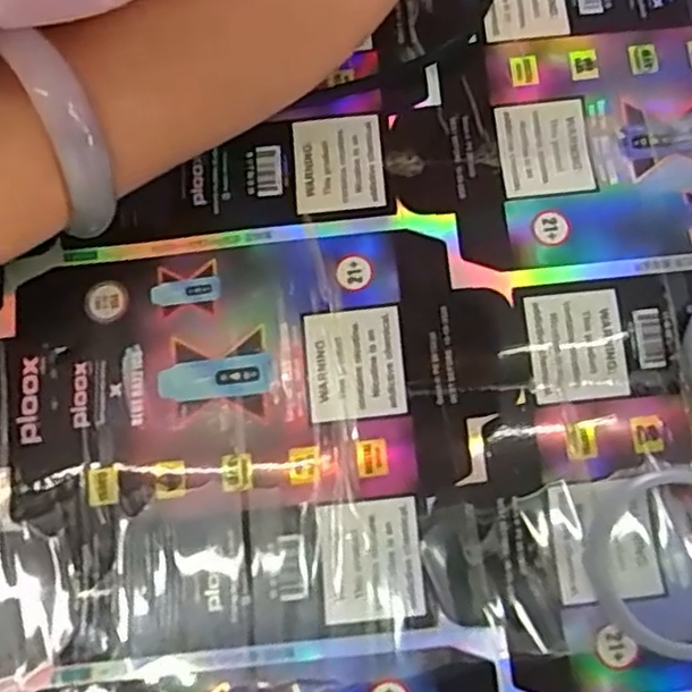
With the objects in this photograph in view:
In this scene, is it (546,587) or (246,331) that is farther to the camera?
(246,331)

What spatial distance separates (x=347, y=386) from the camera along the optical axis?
0.272 meters

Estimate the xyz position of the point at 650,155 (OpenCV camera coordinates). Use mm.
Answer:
(117, -73, 273)

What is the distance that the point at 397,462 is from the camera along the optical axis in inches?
10.42

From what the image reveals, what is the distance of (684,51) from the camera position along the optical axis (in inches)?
11.15

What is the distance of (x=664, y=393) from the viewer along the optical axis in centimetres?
25.6

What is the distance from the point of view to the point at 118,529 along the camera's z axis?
27.6 centimetres

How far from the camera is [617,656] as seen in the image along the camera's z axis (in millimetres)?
242

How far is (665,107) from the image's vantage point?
27.7 cm

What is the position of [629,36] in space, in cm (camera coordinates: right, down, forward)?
(11.4, -12.5, 28.6)

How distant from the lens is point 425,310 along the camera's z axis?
10.66 inches

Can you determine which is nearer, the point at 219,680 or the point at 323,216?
the point at 219,680

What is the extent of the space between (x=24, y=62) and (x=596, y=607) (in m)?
0.252

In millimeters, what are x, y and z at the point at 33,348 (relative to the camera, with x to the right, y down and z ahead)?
(-115, 0, 292)

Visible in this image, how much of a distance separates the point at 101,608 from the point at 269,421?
8.3 centimetres

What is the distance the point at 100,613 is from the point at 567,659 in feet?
0.517

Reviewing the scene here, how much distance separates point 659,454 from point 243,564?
0.149m

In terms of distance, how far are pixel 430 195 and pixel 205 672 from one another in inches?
7.25

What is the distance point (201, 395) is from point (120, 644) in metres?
0.086

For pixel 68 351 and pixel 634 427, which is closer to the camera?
pixel 634 427

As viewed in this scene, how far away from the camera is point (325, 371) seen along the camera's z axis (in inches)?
10.76
